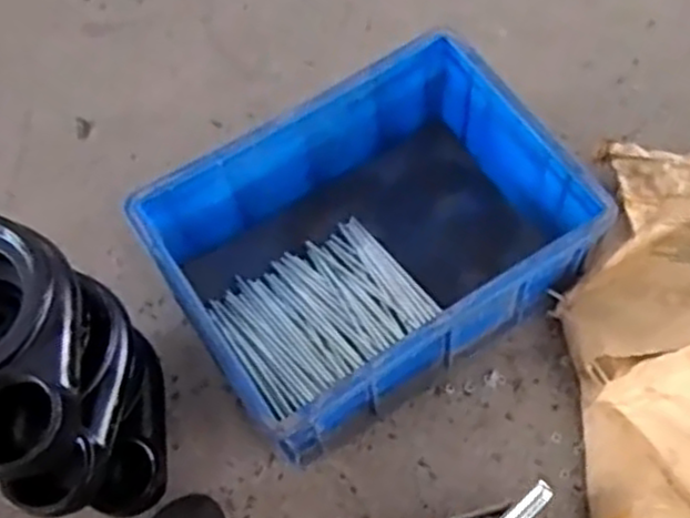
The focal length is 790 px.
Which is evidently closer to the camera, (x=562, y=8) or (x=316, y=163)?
(x=316, y=163)

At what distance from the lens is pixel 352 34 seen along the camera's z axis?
105.6 centimetres

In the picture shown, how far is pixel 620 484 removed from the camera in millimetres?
722

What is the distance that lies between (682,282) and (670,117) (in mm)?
257

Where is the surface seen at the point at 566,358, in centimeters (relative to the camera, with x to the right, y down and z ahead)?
(24.2, 10.9, 83.6)

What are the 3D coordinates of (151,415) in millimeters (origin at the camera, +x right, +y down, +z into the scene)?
(-183, 152, 767)

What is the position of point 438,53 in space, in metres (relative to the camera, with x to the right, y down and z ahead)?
(0.106, -0.220, 0.885)

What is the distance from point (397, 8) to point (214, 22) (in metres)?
0.238

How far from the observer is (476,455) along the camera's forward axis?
0.785 metres

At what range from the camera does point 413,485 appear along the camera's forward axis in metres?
0.773

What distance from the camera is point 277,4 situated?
3.587ft

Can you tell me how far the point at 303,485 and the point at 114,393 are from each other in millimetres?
218

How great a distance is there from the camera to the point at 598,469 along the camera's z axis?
743 millimetres

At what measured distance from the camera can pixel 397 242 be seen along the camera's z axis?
0.930m

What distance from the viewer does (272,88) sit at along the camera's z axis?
3.388ft

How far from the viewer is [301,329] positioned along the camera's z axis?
2.808 ft

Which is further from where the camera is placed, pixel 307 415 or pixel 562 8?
pixel 562 8

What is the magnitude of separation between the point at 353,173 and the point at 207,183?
0.177 meters

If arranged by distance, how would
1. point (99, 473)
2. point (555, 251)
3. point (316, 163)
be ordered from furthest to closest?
point (316, 163) > point (555, 251) > point (99, 473)

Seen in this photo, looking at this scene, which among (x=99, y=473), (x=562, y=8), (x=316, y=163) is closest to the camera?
(x=99, y=473)

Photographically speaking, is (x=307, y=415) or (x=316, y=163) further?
(x=316, y=163)

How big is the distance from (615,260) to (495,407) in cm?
19.7

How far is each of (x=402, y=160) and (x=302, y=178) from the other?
0.421 feet
